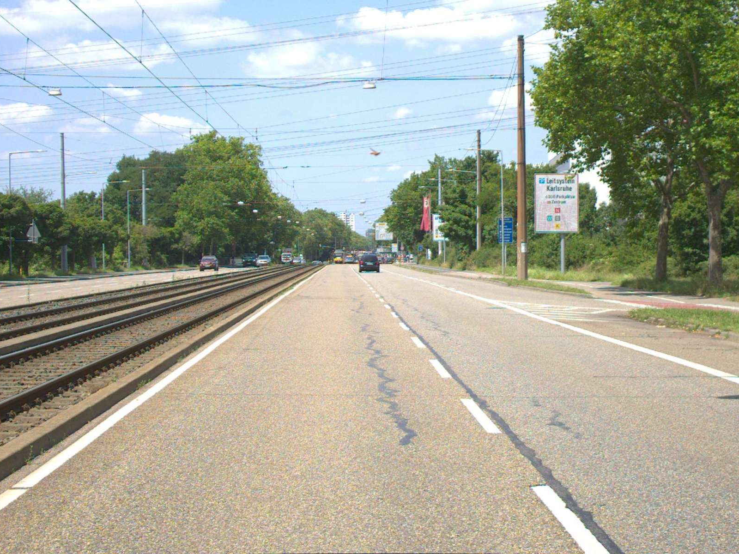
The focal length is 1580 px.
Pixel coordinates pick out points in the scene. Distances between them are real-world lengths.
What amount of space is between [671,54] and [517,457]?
3787cm

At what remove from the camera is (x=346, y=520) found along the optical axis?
29.5 feet

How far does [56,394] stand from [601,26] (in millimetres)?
38065

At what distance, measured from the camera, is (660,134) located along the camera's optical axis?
66.5 meters

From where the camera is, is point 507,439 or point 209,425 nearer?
point 507,439

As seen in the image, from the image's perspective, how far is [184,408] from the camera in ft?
50.2

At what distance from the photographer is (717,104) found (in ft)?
160

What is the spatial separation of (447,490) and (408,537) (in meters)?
1.78

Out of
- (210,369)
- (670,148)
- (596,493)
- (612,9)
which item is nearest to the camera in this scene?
(596,493)

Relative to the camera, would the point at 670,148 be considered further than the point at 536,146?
No

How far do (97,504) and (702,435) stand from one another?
599 centimetres

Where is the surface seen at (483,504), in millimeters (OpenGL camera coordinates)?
(690, -1372, -9591)

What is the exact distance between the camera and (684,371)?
2054 centimetres

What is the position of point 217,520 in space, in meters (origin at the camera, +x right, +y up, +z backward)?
(-0.87, -1.38, -9.05)

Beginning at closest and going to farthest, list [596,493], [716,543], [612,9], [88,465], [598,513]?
[716,543] → [598,513] → [596,493] → [88,465] → [612,9]

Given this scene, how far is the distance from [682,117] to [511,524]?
49.1m

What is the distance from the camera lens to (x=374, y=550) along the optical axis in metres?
8.10

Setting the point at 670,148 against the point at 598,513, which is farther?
the point at 670,148

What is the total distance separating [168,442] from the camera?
12.5 metres

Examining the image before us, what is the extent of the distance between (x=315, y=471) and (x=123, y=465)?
54.6 inches

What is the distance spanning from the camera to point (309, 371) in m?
20.1

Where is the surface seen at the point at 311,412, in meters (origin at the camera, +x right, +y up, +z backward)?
(-0.55, -1.27, -15.00)

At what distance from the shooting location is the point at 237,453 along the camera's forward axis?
11925mm
